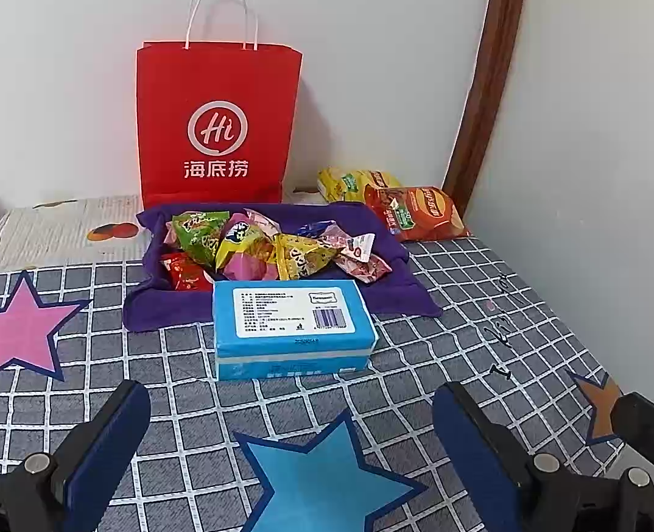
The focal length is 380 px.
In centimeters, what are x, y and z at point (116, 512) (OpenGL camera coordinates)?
(-16.1, -19.4, -21.2)

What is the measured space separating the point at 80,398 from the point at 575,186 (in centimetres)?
84.8

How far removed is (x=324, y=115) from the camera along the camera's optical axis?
2.217ft

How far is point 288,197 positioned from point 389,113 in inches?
11.04

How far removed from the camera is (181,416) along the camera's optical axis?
30.6 centimetres

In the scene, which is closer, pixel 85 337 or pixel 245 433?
pixel 245 433

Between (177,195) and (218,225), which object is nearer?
(218,225)

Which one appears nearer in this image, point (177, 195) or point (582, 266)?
point (177, 195)

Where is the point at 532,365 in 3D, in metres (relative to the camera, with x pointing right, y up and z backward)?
(0.284, -0.132, -0.444)

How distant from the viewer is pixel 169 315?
38.3cm

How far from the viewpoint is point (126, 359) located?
337mm

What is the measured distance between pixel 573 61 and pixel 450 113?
0.326 metres

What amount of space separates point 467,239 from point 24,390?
0.740 metres

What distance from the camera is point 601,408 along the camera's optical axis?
39.6 cm

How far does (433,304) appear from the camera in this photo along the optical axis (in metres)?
0.489

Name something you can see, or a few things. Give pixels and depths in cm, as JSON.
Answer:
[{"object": "red paper bag", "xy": [218, 125], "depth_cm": 48.7}, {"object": "pink star", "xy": [17, 333], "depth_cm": 31.6}, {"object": "purple cloth", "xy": [394, 294], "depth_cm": 46.7}, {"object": "blue tissue pack", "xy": [295, 330], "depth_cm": 34.7}, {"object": "blue star", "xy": [323, 498], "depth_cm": 26.9}, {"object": "tablecloth", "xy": [450, 364], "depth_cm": 42.7}]

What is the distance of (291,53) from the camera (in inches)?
18.19

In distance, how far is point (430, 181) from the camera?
2.911 ft
